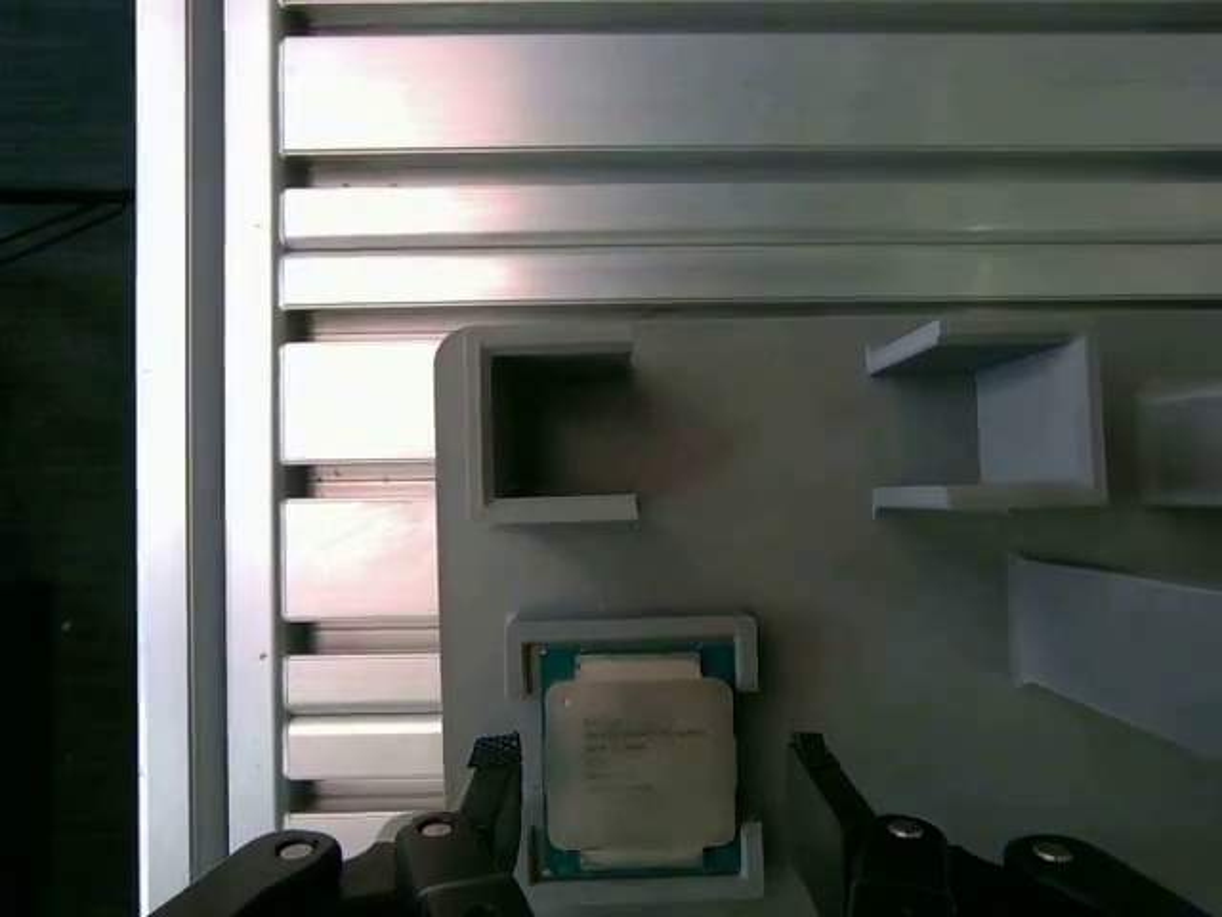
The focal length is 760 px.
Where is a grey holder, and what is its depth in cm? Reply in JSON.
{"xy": [1028, 367], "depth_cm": 16.6}
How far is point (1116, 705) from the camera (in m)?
0.154
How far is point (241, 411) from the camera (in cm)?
19.4
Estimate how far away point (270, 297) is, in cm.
19.4
